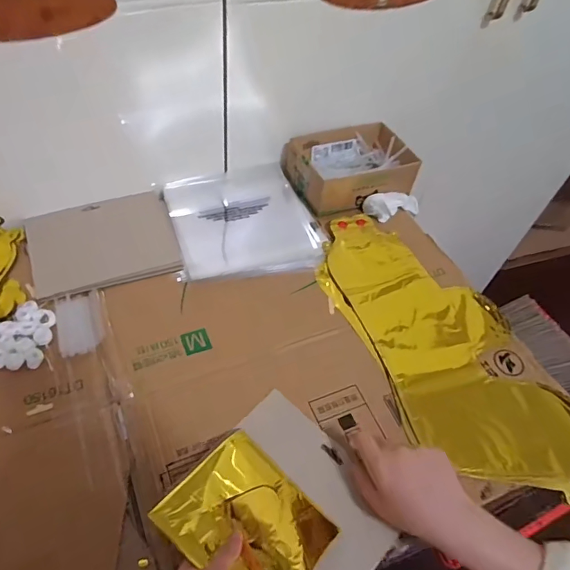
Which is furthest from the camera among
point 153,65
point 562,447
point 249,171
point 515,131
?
point 515,131

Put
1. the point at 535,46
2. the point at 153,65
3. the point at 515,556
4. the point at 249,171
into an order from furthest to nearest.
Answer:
the point at 535,46 → the point at 249,171 → the point at 153,65 → the point at 515,556

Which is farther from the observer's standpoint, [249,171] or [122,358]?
[249,171]

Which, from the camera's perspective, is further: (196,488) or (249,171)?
(249,171)

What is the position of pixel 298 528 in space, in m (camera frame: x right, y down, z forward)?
(0.012, 0.231, 0.406)

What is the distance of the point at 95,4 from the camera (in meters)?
0.491

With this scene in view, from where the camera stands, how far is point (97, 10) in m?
0.495

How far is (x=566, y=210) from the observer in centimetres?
136.3

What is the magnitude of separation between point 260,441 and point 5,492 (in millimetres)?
261

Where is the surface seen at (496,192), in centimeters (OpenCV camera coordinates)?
(62.0, -27.0, 134.0)

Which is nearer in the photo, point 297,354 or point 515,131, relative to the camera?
point 297,354

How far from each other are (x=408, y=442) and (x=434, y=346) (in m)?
0.133

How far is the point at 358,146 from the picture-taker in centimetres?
79.5

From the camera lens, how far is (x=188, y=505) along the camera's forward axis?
0.394 meters

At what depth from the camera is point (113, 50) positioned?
601 millimetres

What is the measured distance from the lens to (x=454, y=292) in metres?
0.632

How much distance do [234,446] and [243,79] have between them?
504 millimetres

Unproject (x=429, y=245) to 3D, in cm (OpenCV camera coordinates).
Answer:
(22.5, -6.1, 70.0)

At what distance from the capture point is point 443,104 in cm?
131.9

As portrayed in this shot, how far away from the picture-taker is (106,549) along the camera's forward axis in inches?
15.76

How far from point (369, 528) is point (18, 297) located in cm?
50.4

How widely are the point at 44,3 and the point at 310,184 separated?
40.0 centimetres

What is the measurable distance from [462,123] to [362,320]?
96.5 cm
